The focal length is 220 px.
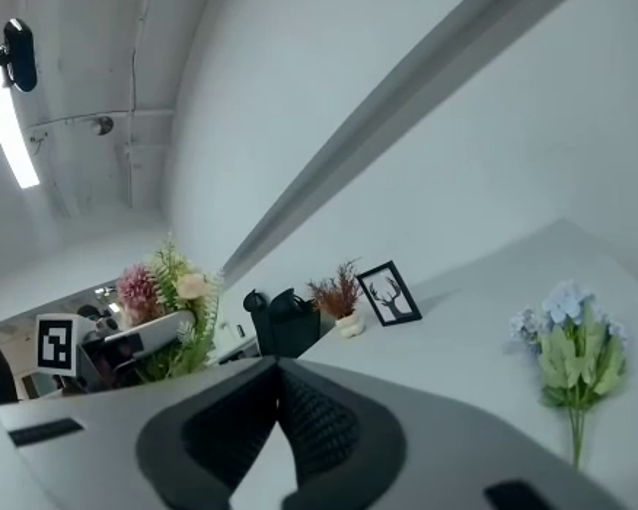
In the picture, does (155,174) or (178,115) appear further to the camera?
(155,174)

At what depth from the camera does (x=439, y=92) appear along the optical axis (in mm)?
673

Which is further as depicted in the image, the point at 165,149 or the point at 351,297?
the point at 165,149

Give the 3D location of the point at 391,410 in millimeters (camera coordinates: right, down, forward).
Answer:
(26, 53, 67)

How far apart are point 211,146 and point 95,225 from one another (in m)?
2.33

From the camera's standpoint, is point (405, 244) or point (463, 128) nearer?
point (463, 128)

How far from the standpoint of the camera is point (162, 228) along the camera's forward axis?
2702 mm

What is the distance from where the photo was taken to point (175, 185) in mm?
2112

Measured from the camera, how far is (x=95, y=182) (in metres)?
1.81

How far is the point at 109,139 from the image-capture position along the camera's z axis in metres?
1.52

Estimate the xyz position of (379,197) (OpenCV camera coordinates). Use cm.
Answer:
(27.5, -25.7, 97.2)

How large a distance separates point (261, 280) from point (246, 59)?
160.0 cm

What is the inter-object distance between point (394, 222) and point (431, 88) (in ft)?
1.84

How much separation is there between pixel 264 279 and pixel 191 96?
1.69 m

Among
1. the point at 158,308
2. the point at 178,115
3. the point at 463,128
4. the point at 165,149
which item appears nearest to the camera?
the point at 158,308

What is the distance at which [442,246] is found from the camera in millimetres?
860

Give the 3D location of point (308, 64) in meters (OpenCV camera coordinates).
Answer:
(-0.020, -0.823, 0.780)

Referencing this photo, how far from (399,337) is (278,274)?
1155 millimetres

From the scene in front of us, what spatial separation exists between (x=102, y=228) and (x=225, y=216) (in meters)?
2.24

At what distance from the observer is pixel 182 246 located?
250.2 centimetres

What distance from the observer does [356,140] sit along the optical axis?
3.061ft

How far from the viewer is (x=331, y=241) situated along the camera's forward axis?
3.998 feet

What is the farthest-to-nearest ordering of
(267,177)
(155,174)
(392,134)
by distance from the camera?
(155,174), (267,177), (392,134)
